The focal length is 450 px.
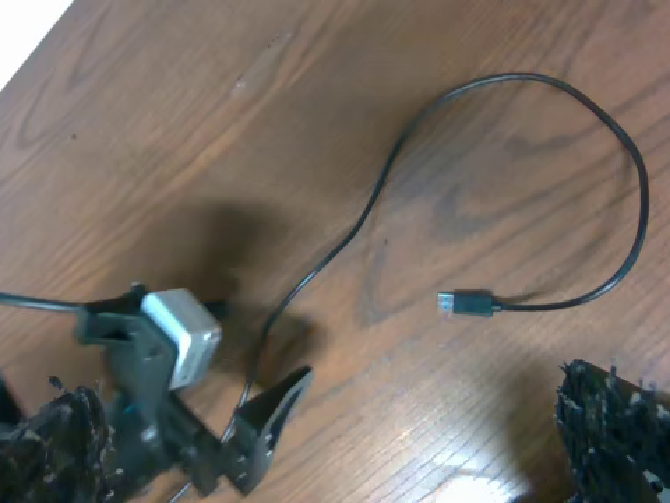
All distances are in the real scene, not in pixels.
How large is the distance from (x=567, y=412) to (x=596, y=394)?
12mm

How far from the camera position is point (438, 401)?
0.34 metres

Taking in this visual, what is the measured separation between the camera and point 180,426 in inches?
10.22

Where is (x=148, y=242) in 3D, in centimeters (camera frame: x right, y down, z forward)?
(-19.1, -0.9, 45.7)

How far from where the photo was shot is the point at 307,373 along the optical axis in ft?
1.03

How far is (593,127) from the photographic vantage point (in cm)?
32.5

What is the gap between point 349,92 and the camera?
400 mm

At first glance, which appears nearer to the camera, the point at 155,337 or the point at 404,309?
the point at 155,337

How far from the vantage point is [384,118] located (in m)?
0.38

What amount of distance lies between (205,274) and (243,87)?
0.19 meters

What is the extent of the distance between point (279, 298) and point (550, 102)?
0.861 feet

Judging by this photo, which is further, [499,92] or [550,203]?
[499,92]

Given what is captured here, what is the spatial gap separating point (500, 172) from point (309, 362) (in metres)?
0.21

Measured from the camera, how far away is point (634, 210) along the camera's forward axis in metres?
0.31

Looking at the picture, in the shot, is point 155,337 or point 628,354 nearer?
point 155,337

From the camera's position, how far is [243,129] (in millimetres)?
436

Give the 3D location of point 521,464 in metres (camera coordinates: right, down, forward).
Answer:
(0.126, 0.144, 0.310)
